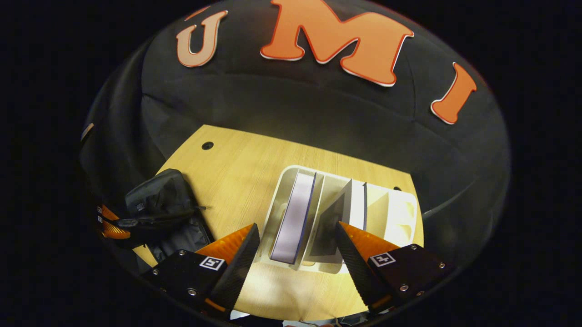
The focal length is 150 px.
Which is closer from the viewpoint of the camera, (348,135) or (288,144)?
(348,135)

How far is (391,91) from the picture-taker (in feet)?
0.984

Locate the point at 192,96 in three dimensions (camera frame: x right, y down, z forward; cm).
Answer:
(-45.8, -37.0, 48.2)

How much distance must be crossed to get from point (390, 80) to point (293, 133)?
1.411 ft

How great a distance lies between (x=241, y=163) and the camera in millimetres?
528

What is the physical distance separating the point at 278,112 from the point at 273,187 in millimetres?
304

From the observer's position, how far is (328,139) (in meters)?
0.560

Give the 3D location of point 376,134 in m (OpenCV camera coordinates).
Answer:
(0.308, -0.136, 0.464)

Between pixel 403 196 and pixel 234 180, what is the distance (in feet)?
1.662

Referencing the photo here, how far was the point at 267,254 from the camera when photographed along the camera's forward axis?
0.318 metres

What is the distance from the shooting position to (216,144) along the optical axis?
0.592 metres

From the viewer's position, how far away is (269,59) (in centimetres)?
31.0

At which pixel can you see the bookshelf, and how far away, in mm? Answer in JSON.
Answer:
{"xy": [345, 213], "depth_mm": 208}

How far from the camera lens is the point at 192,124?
0.677 meters

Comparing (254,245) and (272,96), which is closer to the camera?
(254,245)

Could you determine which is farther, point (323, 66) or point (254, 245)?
point (323, 66)

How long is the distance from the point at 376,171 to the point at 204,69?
848 mm

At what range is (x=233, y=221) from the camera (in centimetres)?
37.4
